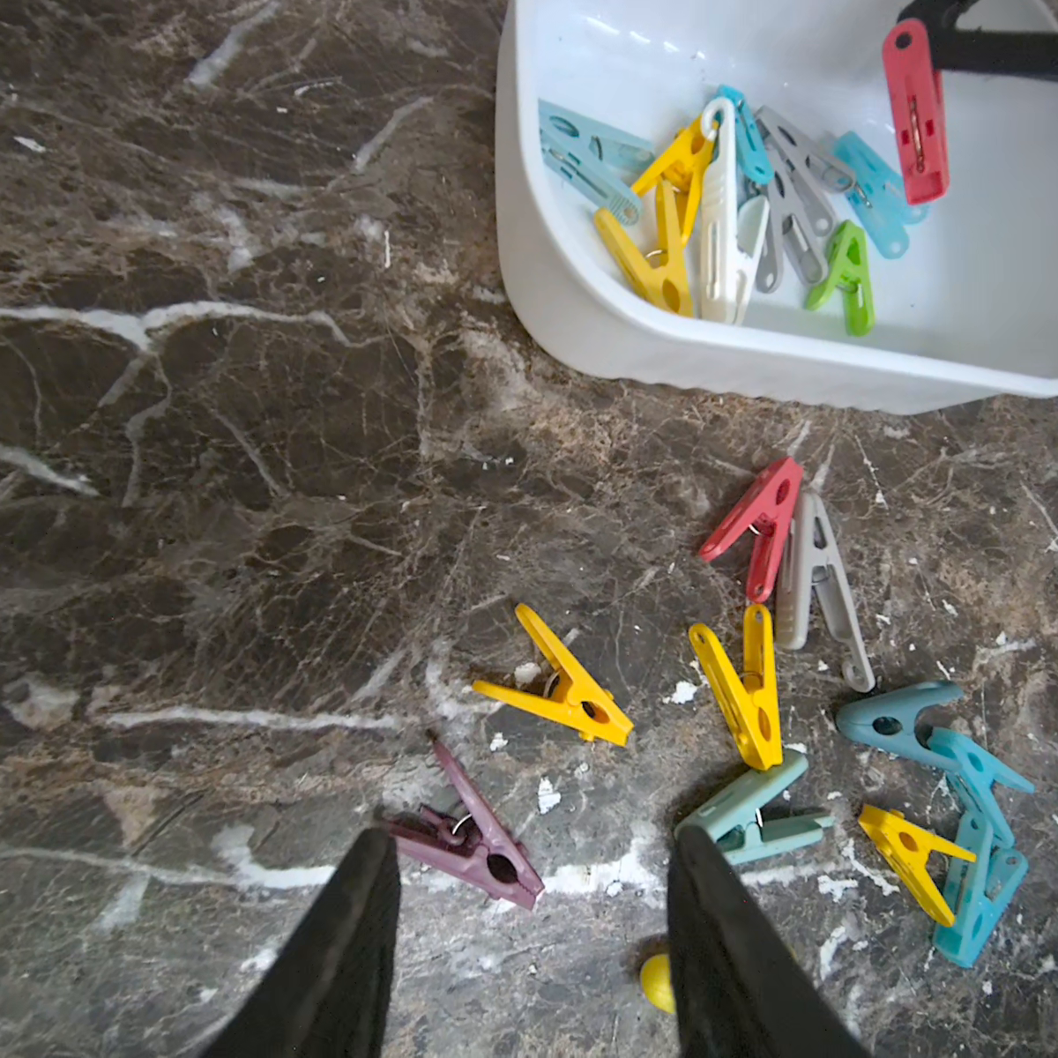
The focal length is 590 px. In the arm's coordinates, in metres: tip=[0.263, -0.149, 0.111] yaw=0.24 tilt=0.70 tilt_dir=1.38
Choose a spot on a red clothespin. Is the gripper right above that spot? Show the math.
Red clothespin: at (913, 109)
Going straight down, the gripper lands at: (423, 748)
Offset right in the image ~ 0.156 m
Offset up in the image ~ 0.206 m
Image right, in the arm's axes = (cos(yaw), sin(yaw)) = (cos(0.24), sin(0.24)) = (0.971, 0.238)
Image up, in the arm's axes = (-sin(yaw), cos(yaw)) = (-0.238, 0.971)
Move = offset right * image right + offset up * image up = 0.156 * (0.971, 0.238) + 0.206 * (-0.238, 0.971) = (0.102, 0.237) m
New position = tip + move = (0.263, -0.149) + (0.102, 0.237) = (0.365, 0.088) m
Length of the move = sqrt(0.102**2 + 0.237**2) = 0.258 m
Lined up (within 0.02 m)? 0.258 >= 0.02, so no
